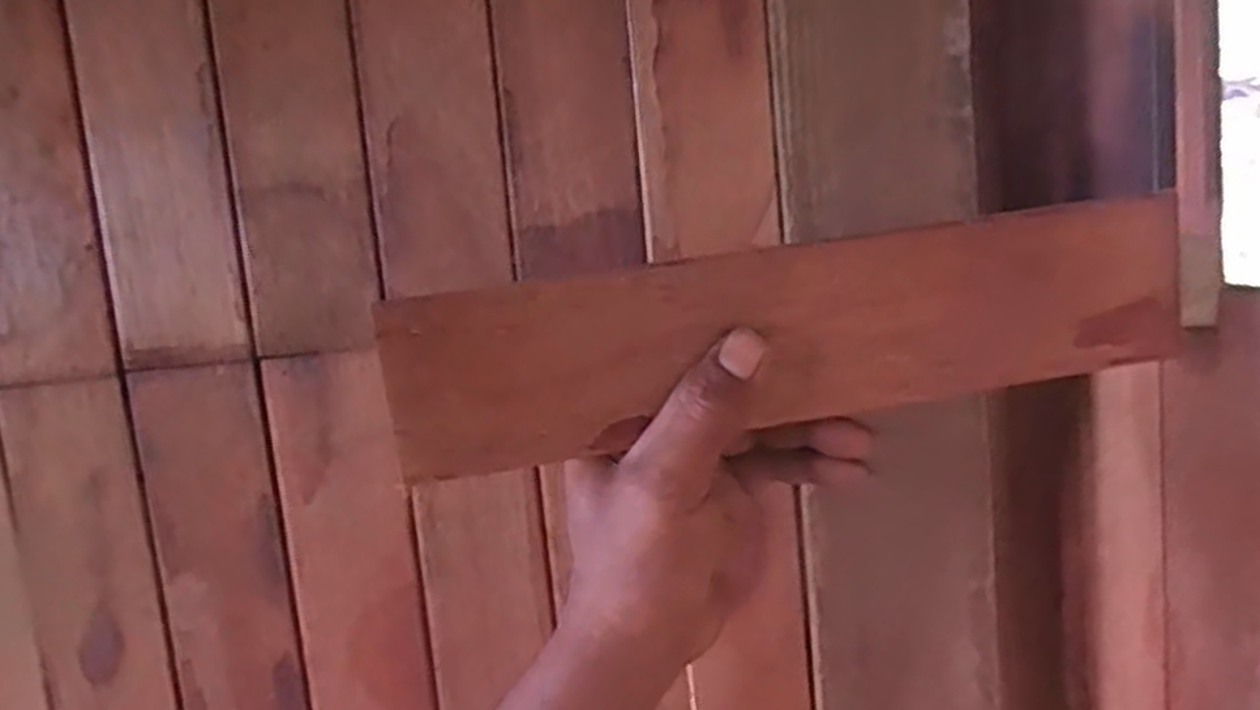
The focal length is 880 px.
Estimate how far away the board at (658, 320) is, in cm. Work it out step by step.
Edges: (385, 393), (1175, 283)
True size ≈ 29.1 cm
Apparent size = √((1175 − 385)² + (393 − 283)²) = 798 px
Distance from the camera = focal length × true size / apparent size = 880 × 29.1 / 798 = 32.1 cm
